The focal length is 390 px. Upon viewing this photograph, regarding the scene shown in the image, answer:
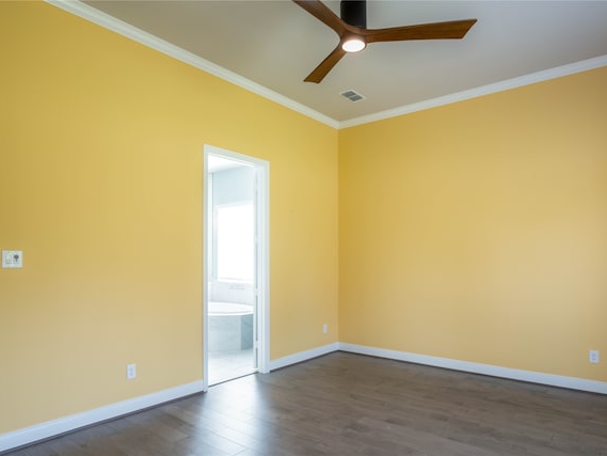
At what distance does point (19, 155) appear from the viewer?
104 inches

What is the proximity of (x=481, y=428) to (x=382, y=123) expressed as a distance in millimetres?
3626

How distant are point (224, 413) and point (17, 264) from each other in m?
1.88

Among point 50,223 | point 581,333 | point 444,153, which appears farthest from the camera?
point 444,153

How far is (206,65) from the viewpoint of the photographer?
12.4ft

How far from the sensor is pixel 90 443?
2.66 metres

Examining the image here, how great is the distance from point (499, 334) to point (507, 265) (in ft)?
2.41

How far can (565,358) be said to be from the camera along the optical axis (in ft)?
12.3

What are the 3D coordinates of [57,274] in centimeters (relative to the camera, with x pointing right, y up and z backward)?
(-175, -33, -279)

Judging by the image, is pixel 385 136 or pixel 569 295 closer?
pixel 569 295

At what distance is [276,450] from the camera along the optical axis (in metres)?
2.60

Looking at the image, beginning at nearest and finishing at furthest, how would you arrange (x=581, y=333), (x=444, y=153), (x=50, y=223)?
1. (x=50, y=223)
2. (x=581, y=333)
3. (x=444, y=153)

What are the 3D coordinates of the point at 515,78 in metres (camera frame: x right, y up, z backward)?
(2.21, 1.56, -4.08)

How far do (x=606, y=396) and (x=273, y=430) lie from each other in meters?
3.02

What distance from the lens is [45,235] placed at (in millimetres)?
2746

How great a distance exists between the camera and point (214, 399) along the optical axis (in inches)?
137

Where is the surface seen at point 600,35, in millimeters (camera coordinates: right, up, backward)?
(2478, 1604, -3262)

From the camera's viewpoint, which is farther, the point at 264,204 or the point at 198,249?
the point at 264,204

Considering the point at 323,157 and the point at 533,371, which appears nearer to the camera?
the point at 533,371

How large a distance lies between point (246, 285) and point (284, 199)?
2459mm

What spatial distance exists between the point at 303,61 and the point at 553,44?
2.20m

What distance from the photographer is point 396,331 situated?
4851 millimetres

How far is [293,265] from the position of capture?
15.6 ft
